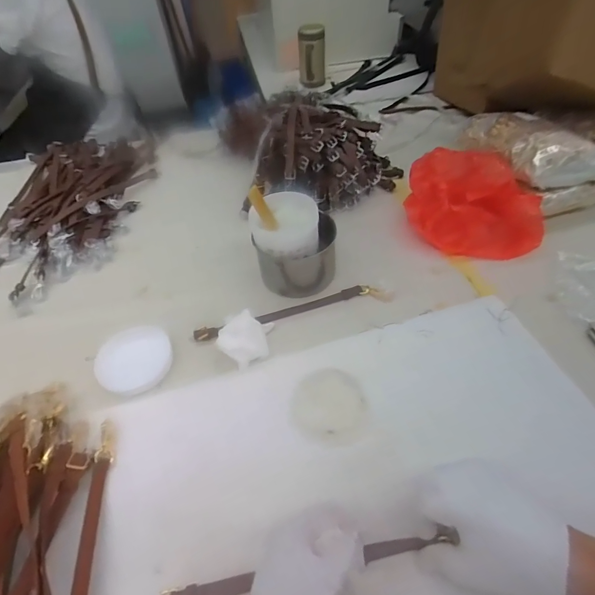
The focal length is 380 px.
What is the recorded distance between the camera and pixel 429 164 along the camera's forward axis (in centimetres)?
74.1

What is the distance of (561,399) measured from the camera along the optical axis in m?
0.50

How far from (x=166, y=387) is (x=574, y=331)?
61.6cm

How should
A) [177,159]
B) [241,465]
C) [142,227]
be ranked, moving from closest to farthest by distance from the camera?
[241,465], [142,227], [177,159]

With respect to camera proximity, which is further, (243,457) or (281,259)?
(281,259)

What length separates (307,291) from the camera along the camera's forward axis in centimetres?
64.2

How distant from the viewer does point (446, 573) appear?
14.27 inches

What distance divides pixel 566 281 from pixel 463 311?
0.18m

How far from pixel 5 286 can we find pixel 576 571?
93.3cm

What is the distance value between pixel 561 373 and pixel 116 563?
0.59 metres

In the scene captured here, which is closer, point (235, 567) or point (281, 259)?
point (235, 567)

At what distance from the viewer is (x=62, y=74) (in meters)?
1.21

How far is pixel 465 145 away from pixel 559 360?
49.2 cm

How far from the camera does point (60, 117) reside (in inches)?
49.63

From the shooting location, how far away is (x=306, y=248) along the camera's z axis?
1.996 ft

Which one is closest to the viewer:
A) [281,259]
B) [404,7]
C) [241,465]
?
[241,465]

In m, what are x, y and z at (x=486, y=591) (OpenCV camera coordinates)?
(0.171, 0.266, 0.344)

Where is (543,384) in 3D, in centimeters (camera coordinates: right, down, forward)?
(32.9, 11.6, 51.6)

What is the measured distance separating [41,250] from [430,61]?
1.31 m

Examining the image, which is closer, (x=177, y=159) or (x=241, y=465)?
(x=241, y=465)

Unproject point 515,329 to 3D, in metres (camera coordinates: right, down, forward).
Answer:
(0.327, 0.048, 0.579)

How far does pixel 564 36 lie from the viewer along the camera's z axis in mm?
821

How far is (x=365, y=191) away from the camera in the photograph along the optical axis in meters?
0.83
